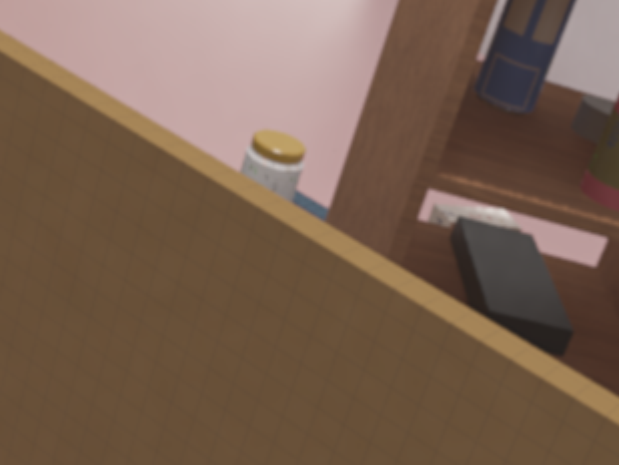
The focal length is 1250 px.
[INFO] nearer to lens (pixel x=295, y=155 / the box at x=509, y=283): box at x=509, y=283
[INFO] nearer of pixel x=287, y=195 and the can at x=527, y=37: can at x=527, y=37
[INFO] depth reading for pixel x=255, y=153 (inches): 56
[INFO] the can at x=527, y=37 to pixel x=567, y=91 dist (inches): 6
